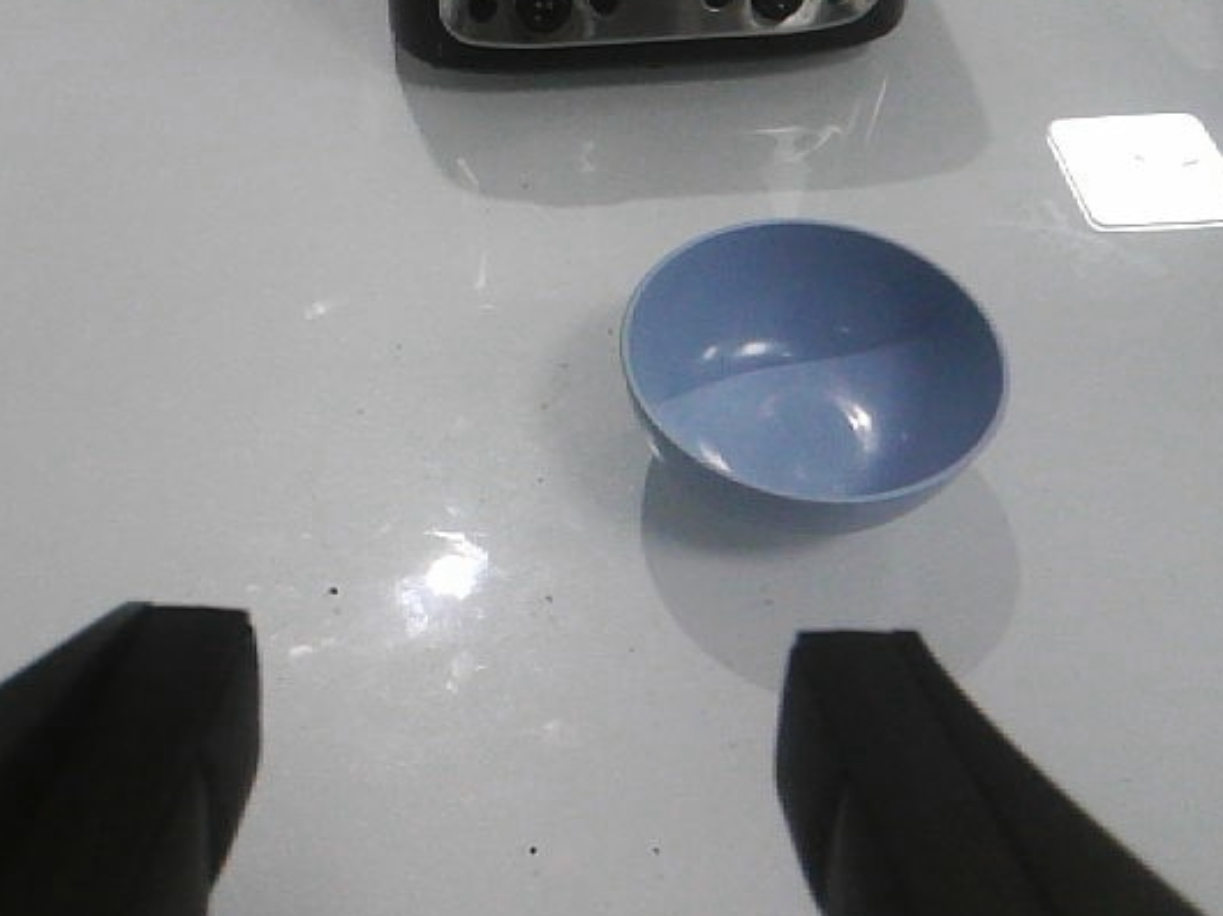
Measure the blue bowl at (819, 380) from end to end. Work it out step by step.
Physical span ≈ 13.2 cm
Opposite edges: (625, 318), (992, 428)
Apparent span = √((992 − 625)² + (428 − 318)²) = 383 px
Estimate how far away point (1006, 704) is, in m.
0.378
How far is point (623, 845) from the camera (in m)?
0.352
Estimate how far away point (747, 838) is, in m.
0.353
